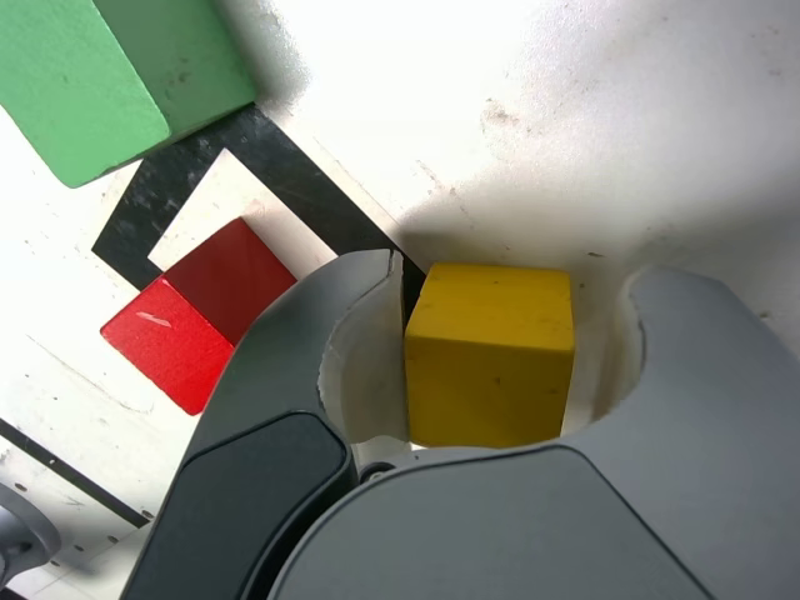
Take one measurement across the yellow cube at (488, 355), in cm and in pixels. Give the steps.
Real size ≈ 3.8 cm
Endpoints: (405, 354), (572, 357)
Apparent size = √((572 - 405)² + (357 - 354)²) = 167 px
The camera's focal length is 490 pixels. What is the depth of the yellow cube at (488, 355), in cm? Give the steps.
Distance from the camera = focal length × real size / apparent size = 490 × 3.8 / 167 = 11.1 cm
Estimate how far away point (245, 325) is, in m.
0.145
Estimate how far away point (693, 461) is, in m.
0.058
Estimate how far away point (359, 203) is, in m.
0.148
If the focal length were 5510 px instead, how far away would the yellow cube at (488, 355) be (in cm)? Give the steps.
Distance from the camera = focal length × real size / apparent size = 5510 × 3.8 / 167 = 125.4 cm
